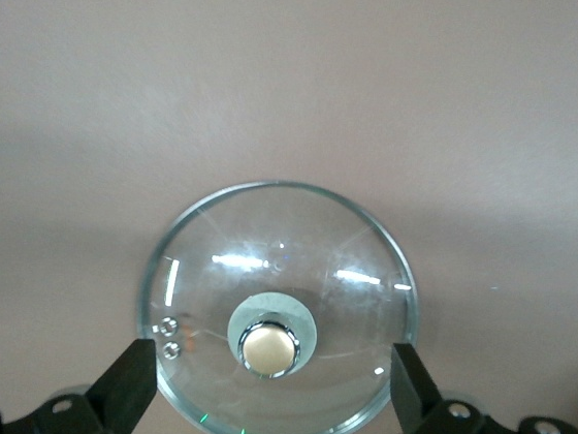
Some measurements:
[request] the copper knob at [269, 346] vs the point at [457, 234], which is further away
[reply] The point at [457, 234].
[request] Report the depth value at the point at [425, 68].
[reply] About 32.5 cm.
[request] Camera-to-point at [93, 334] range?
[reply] About 36.2 cm.
